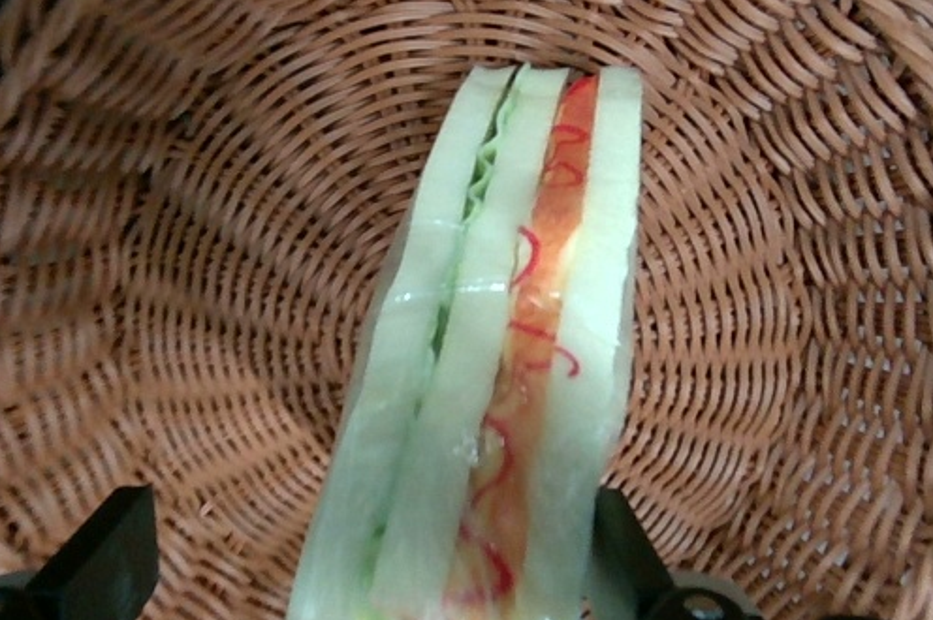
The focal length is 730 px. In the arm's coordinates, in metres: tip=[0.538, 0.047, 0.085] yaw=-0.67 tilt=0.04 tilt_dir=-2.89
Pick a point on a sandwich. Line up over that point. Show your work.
Sandwich: pixel (369, 547)
Going straight down, the gripper lands at: (376, 498)
Offset right in the image ~ 0.002 m
Offset up in the image ~ 0.004 m
Image right, in the arm's axes = (cos(yaw), sin(yaw)) = (cos(-0.67), sin(-0.67)) = (0.784, -0.621)
Image up, in the arm's axes = (-sin(yaw), cos(yaw)) = (0.621, 0.784)
Move = offset right * image right + offset up * image up = 0.002 * (0.784, -0.621) + 0.004 * (0.621, 0.784) = (0.004, 0.002) m
New position = tip + move = (0.538, 0.047) + (0.004, 0.002) = (0.542, 0.049) m
Length of the move = sqrt(0.004**2 + 0.002**2) = 0.004 m
Already lined up (within 0.02 m)? 0.004 < 0.02, so yes
